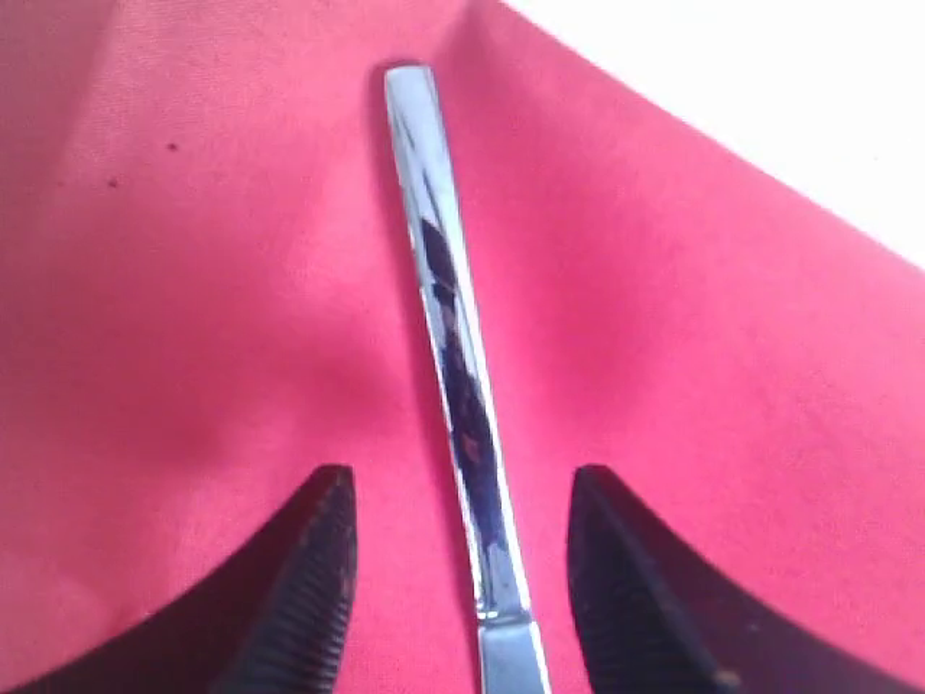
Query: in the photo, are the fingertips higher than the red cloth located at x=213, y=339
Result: No.
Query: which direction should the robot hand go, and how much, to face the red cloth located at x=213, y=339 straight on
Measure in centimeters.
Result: Move the gripper 4.8 cm to the left and 2.2 cm up.
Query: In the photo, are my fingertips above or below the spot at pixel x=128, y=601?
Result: In the photo, the fingertips are above the spot at pixel x=128, y=601.
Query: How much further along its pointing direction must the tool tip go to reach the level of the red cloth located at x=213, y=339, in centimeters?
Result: Approx. 2.7 cm.
